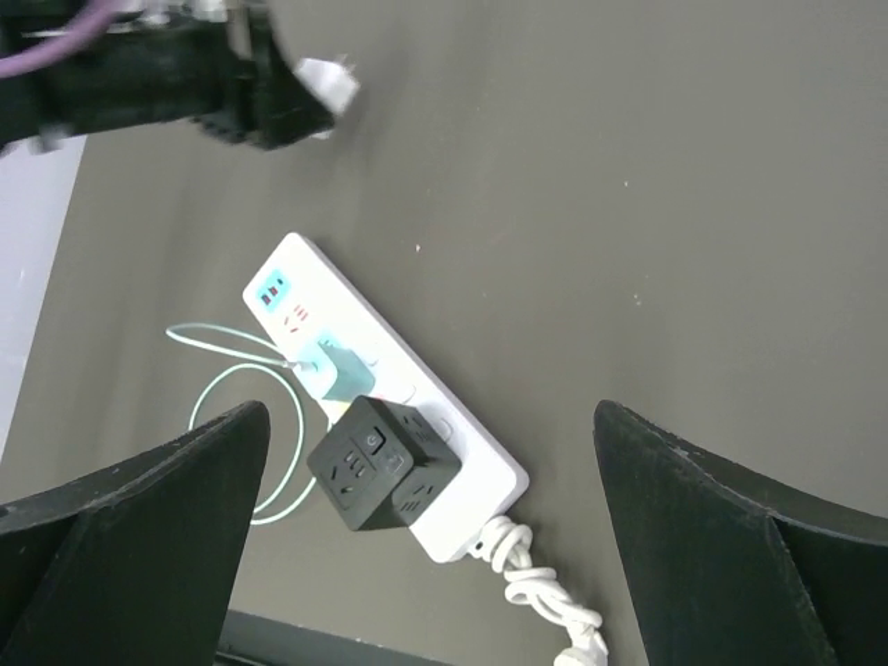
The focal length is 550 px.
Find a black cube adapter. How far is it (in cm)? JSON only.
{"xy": [383, 464], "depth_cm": 31.1}
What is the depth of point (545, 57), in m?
0.443
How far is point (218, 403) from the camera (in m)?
0.516
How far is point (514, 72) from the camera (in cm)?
45.4
